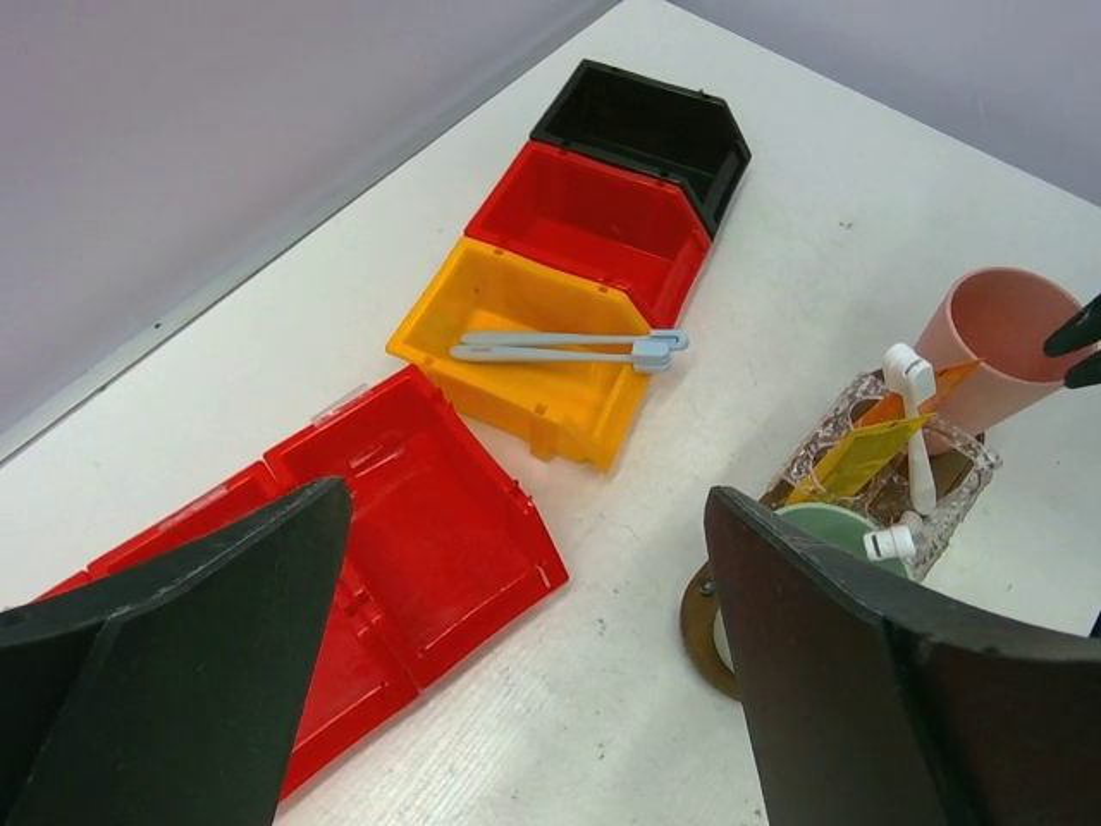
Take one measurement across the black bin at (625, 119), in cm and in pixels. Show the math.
True size ≈ 18.2 cm
Edges: (566, 86), (739, 179)
Apparent size = √((739 - 566)² + (179 - 86)²) = 196 px
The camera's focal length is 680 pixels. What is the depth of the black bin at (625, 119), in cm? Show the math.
Depth = focal length · true size / apparent size = 680 · 18.2 / 196 = 63.1 cm
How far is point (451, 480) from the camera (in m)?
0.517
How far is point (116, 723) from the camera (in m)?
0.072
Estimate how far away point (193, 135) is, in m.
0.532
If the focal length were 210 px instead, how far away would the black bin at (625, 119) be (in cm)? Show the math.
Depth = focal length · true size / apparent size = 210 · 18.2 / 196 = 19.5 cm
